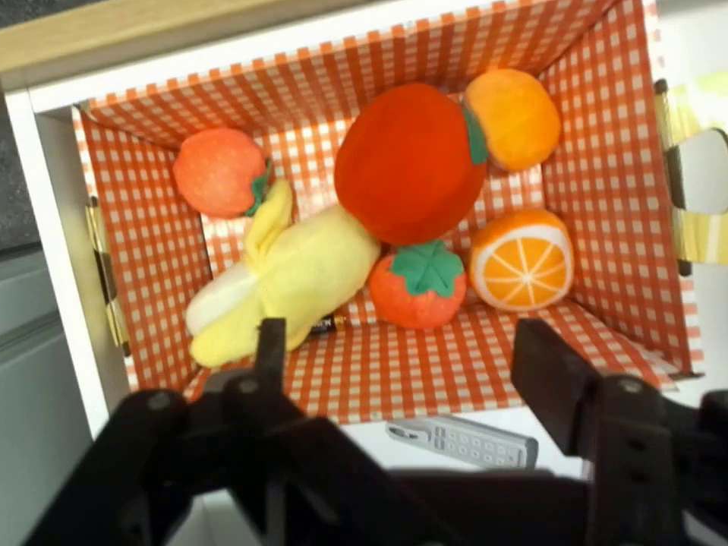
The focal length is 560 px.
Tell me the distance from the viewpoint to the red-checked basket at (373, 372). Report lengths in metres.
approx. 0.305 metres

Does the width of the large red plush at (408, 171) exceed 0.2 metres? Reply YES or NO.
NO

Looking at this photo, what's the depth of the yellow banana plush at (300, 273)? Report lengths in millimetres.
approx. 307 millimetres

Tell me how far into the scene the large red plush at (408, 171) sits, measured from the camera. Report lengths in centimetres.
approx. 27.0 centimetres

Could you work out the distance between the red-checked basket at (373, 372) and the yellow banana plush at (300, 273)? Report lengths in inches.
approx. 2.7 inches

